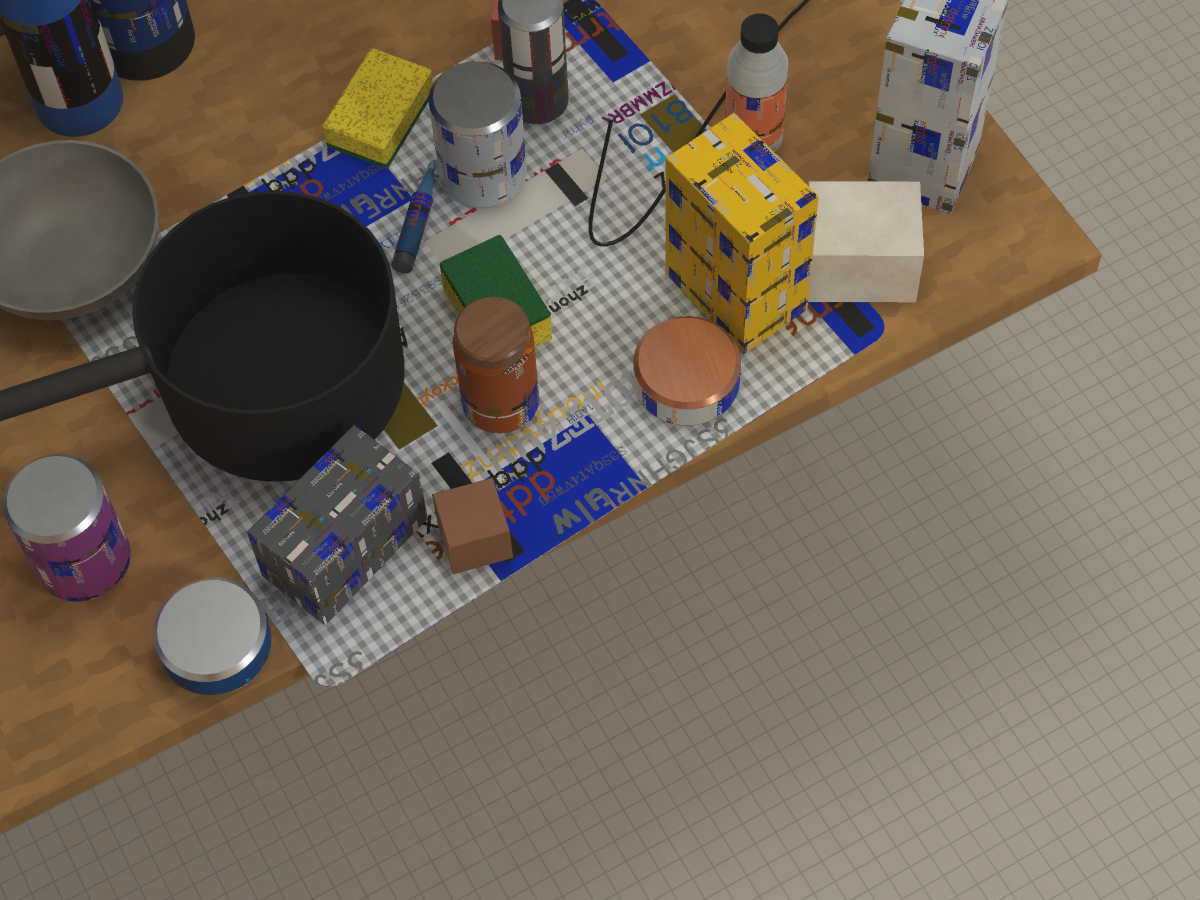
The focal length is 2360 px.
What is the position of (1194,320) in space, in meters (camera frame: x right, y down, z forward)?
(0.656, -0.143, 2.606)

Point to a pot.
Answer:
[257, 335]

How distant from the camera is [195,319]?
192.3cm

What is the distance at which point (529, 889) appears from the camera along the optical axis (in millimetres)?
2317

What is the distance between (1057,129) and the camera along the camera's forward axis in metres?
2.733

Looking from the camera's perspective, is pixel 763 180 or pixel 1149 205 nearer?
pixel 763 180

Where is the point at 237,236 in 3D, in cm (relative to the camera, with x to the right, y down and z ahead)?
(-28.9, -17.0, 188.5)

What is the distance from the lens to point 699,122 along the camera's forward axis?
2.010 metres

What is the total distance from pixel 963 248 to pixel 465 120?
0.422 m

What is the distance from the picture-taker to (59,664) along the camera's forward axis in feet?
5.862

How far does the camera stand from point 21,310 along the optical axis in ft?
6.144

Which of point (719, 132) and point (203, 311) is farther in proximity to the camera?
point (203, 311)

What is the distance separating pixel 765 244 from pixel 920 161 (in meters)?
0.210

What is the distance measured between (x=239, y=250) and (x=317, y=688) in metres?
0.661

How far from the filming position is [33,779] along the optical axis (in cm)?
174.3

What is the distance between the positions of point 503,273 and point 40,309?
0.368m

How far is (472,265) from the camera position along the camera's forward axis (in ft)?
6.227
